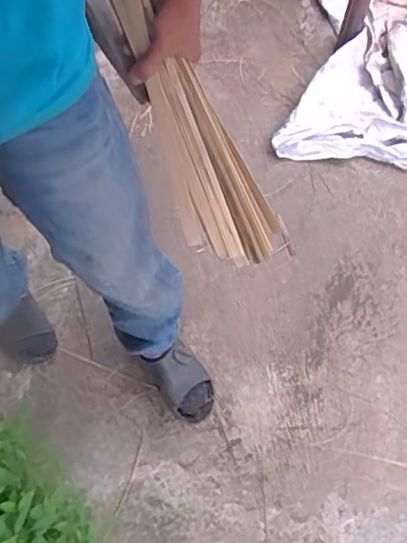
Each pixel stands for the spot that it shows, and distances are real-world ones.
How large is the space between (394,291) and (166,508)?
0.740 meters

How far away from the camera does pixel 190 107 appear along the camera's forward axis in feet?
2.168

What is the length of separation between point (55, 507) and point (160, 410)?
41.9 centimetres

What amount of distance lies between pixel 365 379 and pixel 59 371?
0.676m

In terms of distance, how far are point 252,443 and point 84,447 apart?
35.0 centimetres

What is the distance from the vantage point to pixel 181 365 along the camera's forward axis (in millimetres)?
1131

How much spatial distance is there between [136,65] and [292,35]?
1.150m

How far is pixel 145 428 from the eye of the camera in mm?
1184

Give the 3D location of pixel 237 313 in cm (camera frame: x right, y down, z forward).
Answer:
(8.0, 9.8, 129.4)

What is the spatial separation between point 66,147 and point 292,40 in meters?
1.245

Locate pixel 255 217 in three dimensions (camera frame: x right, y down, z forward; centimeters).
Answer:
(6.5, -6.8, 68.8)

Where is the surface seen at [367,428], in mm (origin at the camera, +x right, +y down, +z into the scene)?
(355, 341, 1199)

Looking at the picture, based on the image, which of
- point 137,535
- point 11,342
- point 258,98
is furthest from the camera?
point 258,98

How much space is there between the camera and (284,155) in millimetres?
1458

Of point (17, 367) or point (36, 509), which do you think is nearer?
point (36, 509)

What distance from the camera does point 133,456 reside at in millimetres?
1159

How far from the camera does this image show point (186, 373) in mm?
1129

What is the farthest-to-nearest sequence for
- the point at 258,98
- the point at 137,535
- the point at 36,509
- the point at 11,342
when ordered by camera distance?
the point at 258,98, the point at 11,342, the point at 137,535, the point at 36,509

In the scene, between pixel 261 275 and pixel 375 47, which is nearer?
pixel 261 275

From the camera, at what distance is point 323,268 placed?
1.360 m

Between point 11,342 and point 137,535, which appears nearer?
point 137,535

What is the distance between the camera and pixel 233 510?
1123 millimetres

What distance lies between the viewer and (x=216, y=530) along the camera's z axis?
3.642ft
